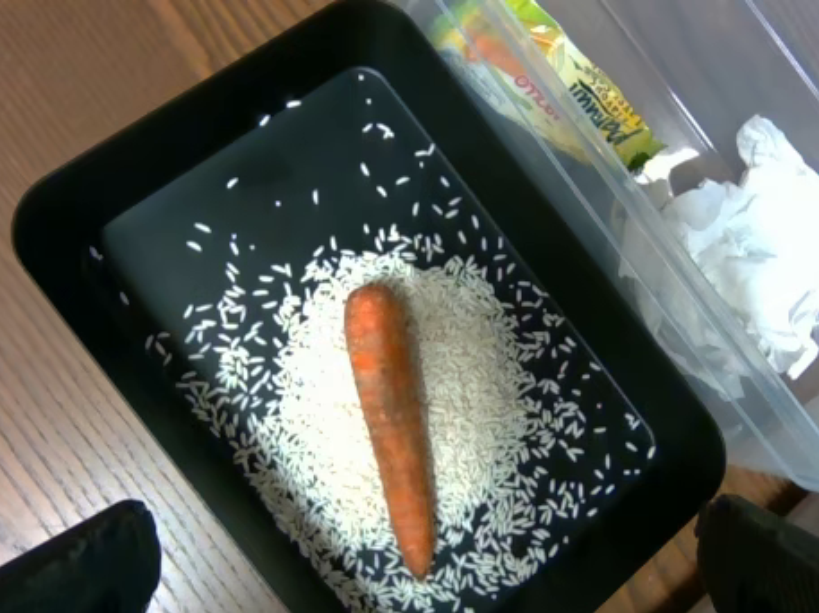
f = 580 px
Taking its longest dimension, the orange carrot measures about 13.0 cm.
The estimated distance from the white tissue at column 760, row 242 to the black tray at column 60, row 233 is 31.7 cm.
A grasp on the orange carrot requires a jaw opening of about 2.5 cm.
